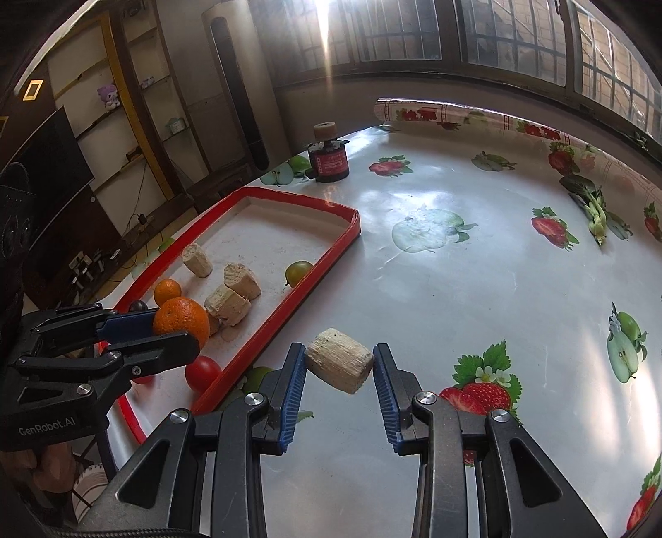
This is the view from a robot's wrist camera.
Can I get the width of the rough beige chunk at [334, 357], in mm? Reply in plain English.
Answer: Something like 30 mm.
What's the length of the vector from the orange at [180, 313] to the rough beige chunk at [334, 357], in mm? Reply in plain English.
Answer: Roughly 88 mm in a straight line.
